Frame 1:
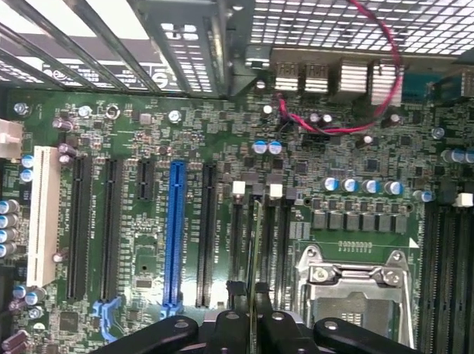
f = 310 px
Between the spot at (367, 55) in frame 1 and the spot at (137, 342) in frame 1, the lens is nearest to the spot at (137, 342) in frame 1.
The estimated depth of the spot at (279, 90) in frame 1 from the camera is 0.185 m.
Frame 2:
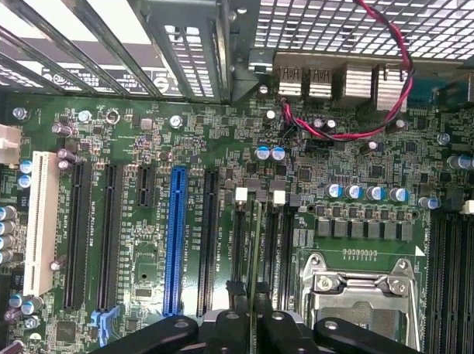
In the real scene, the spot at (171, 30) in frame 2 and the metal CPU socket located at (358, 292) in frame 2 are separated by 0.175 m, point to point.
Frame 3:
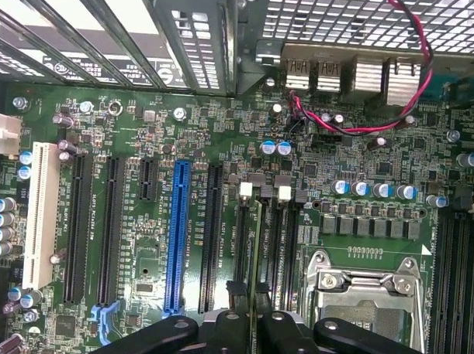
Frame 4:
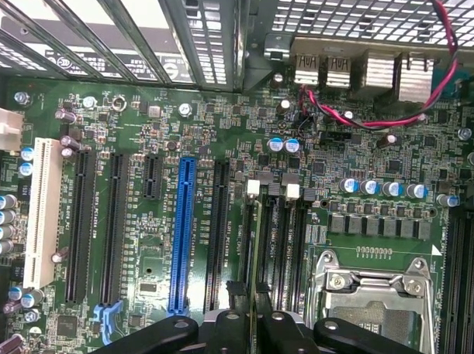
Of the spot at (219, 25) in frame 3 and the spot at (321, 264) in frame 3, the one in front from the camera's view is the spot at (219, 25) in frame 3.
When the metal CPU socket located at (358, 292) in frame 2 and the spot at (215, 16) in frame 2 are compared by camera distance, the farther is the metal CPU socket located at (358, 292) in frame 2.
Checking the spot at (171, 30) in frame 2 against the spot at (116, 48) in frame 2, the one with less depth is the spot at (171, 30) in frame 2.
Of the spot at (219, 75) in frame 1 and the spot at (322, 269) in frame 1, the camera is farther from the spot at (322, 269) in frame 1.
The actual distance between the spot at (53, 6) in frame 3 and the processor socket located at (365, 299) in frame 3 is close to 0.207 m.
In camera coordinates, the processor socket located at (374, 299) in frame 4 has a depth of 0.178 m.
